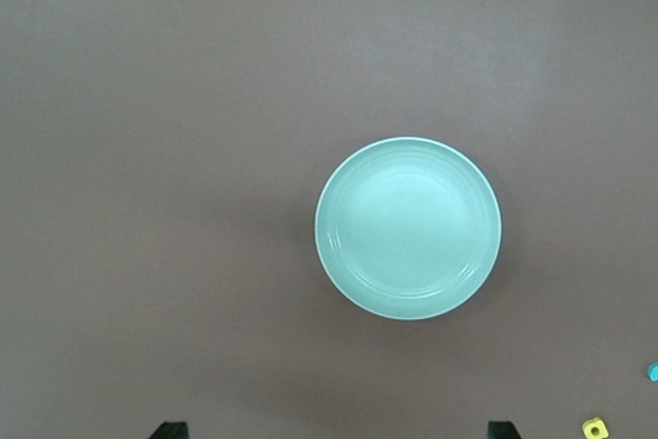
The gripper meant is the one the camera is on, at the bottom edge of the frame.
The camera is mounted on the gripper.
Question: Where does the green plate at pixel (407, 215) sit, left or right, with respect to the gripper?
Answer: Right.

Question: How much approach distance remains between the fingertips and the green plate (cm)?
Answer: About 39.2 centimetres.

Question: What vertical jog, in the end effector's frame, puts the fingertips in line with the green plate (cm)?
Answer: Up 5.6 centimetres.

